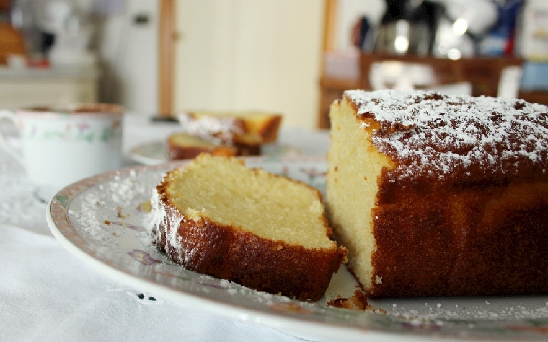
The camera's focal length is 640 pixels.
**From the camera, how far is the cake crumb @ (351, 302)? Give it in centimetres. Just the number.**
29.7

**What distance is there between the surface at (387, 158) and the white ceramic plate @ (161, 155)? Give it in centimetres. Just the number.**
25.9

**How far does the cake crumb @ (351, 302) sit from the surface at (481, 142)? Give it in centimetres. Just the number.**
9.8

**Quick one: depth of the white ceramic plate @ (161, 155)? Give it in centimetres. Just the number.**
51.4

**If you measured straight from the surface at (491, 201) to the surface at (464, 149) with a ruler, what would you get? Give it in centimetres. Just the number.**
3.2

